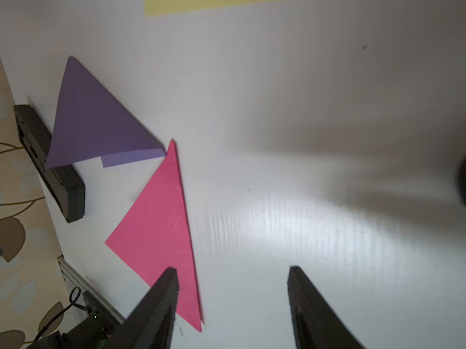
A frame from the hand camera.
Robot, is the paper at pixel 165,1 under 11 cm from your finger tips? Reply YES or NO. NO
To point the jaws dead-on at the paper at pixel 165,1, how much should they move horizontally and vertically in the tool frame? In gripper coordinates, pointing the fingers straight at the paper at pixel 165,1 calls for a shift of 4.9 cm to the left and 12.2 cm up.
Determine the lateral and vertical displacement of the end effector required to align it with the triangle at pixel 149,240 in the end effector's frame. It's 9.9 cm to the left and 9.7 cm down.
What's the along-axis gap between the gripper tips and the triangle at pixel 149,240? Approximately 11.7 cm.
